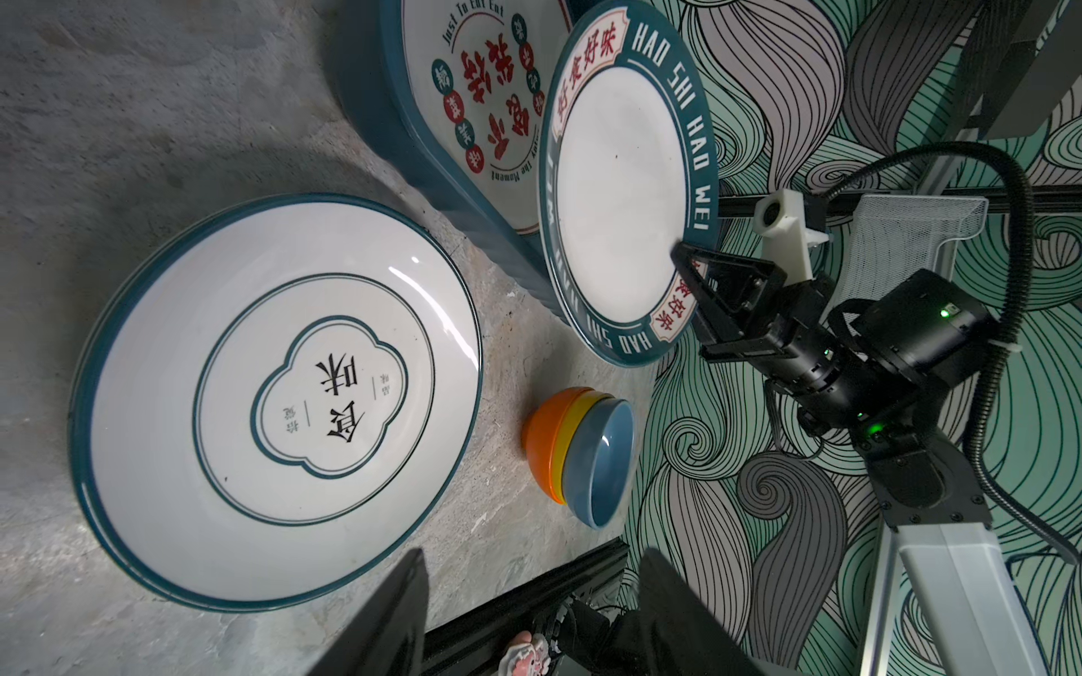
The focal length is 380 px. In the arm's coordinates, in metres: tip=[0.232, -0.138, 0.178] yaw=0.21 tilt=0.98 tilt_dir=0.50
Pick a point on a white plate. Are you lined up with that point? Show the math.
White plate: at (279, 378)
Spot straight below the gripper: (255, 415)
Gap right in the image ≈ 0.013 m
Gap up in the image ≈ 0.014 m
Image right, in the arm's axes = (cos(yaw), sin(yaw)) = (cos(0.21), sin(0.21)) = (0.978, 0.208)
Image up, in the arm's axes = (-sin(yaw), cos(yaw)) = (-0.208, 0.978)
Move = gap right * image right + gap up * image up = 0.013 * (0.978, 0.208) + 0.014 * (-0.208, 0.978) = (0.010, 0.016) m
Target = tip + move = (0.232, -0.138) + (0.010, 0.016) = (0.242, -0.122) m
Distance to move = sqrt(0.010^2 + 0.016^2) = 0.019 m
Lined up (within 0.02 m)? 0.019 < 0.02, so yes
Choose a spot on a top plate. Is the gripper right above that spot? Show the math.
Top plate: at (629, 167)
Spot straight below the gripper: (255, 415)
Gap right in the image ≈ 0.195 m
Gap up in the image ≈ 0.123 m
Image right, in the arm's axes = (cos(yaw), sin(yaw)) = (cos(0.21), sin(0.21)) = (0.978, 0.208)
Image up, in the arm's axes = (-sin(yaw), cos(yaw)) = (-0.208, 0.978)
Move = gap right * image right + gap up * image up = 0.195 * (0.978, 0.208) + 0.123 * (-0.208, 0.978) = (0.165, 0.161) m
Target = tip + move = (0.232, -0.138) + (0.165, 0.161) = (0.397, 0.023) m
Distance to move = sqrt(0.165^2 + 0.161^2) = 0.231 m
Lined up (within 0.02 m)? 0.231 >= 0.02, so no
